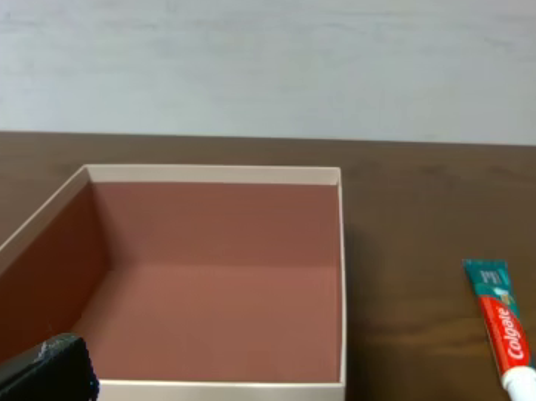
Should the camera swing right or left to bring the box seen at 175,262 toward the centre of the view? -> Left.
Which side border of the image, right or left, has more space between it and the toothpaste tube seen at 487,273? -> Left.
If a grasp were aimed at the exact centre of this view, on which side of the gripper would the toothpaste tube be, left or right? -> Right.
